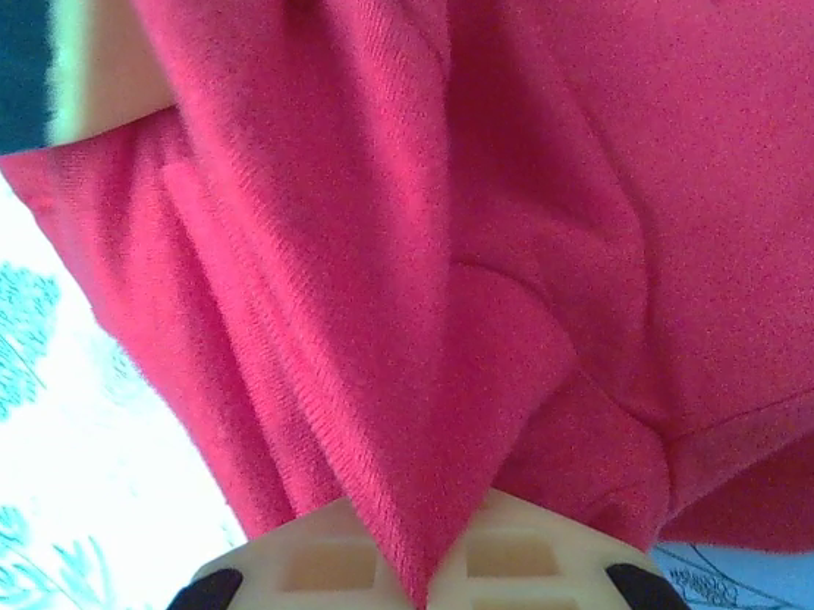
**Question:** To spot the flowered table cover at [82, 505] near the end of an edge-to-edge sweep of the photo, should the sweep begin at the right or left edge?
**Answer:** Right.

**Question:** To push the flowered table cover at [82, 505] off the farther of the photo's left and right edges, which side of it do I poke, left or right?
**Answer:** Left.

